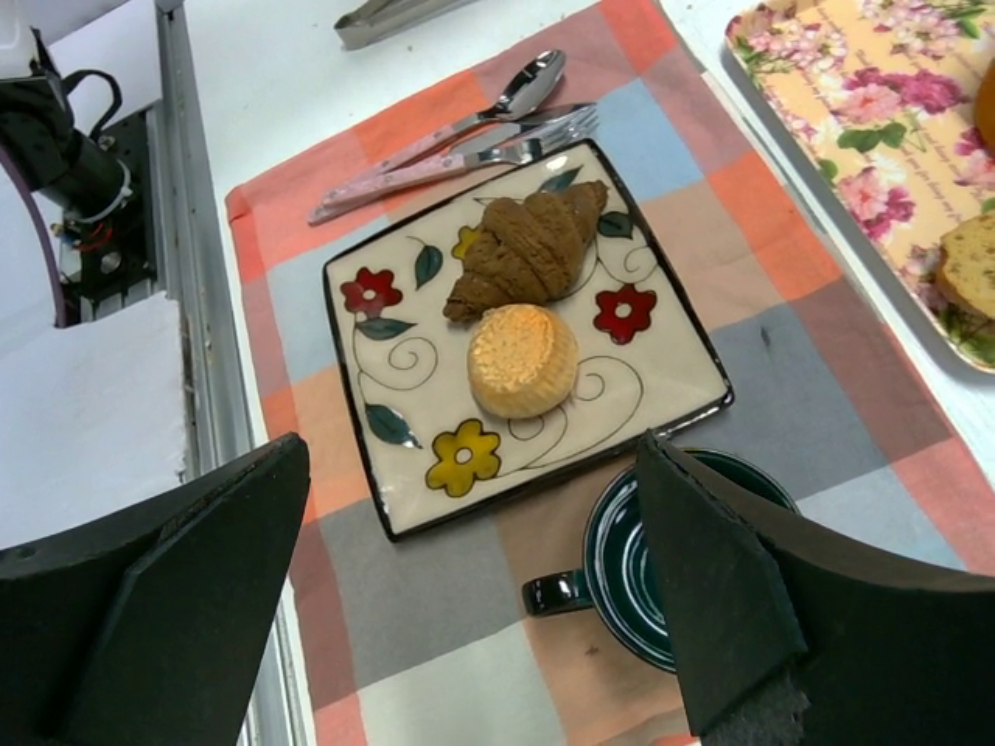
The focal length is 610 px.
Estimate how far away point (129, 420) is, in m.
0.457
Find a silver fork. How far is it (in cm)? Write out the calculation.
Location: (361, 193)
Endpoints: (311, 211), (598, 123)
Size in pixels = sqrt((598 - 311)^2 + (211 - 123)^2) = 300 px
Real size ≈ 22.7 cm
Distance = focal length * real size / size in pixels = 610 * 22.7 / 300 = 46.2 cm
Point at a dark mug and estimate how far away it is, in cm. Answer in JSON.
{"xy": [613, 583], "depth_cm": 24.8}
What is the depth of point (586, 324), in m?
0.371
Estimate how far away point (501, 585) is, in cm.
33.6
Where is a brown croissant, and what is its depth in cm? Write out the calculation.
Location: (526, 255)
Endpoints: (481, 233), (578, 271)
Size in pixels = sqrt((578 - 481)^2 + (271 - 233)^2) = 104 px
Real size ≈ 6.2 cm
Distance = focal length * real size / size in pixels = 610 * 6.2 / 104 = 36.4 cm
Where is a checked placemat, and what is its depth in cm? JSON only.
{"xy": [423, 653], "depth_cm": 33.5}
